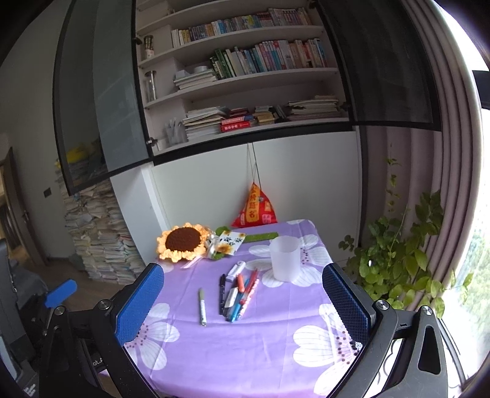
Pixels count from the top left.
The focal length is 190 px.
(1) What's the span of the frosted translucent plastic cup along its longest direction?
Solution: 0.115 meters
(2) Tell me which of the frosted translucent plastic cup and the small card sits nearer to the lens.
Solution: the frosted translucent plastic cup
(3) What's the distance to the leafy plant at pixel (x=390, y=268) from the camera position?
Solution: 0.500 meters
(4) What's the straight distance from the small card at pixel (x=230, y=241) over to the frosted translucent plastic cup at pixel (x=286, y=254)?
Solution: 0.259 meters
